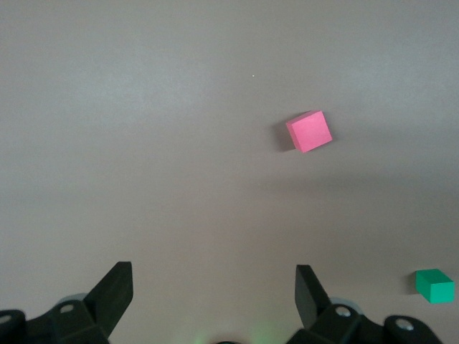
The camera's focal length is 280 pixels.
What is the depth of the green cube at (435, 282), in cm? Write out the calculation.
Actual size ≈ 7.3 cm
Edges: (435, 269), (435, 302)
Apparent size = 302 − 269 = 33 px
Depth = focal length × actual size / apparent size = 280 × 7.3 / 33 = 61.9 cm
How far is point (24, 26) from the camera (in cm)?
53.0
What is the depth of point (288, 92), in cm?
55.2
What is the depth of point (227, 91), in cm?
55.3
